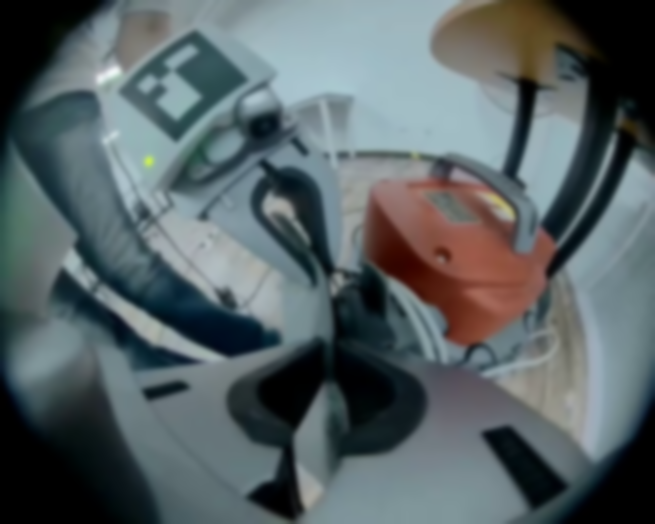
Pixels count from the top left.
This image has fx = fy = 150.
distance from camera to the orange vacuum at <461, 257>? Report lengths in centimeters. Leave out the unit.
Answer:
8.5
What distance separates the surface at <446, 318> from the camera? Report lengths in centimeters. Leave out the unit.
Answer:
9.7
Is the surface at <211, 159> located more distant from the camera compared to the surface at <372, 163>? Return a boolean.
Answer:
False
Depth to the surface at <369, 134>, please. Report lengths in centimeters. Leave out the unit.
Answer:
151.6
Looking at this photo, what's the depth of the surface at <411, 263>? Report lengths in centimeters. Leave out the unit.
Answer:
10.1
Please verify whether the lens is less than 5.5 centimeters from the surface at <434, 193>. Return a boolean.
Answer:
False
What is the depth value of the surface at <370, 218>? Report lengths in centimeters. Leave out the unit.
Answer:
15.2
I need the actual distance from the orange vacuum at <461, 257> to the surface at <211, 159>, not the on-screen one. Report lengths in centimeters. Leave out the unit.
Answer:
16.6
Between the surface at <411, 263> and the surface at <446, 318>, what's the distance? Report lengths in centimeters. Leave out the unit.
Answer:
5.2
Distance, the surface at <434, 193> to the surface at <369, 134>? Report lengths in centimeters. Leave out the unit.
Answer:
205.5
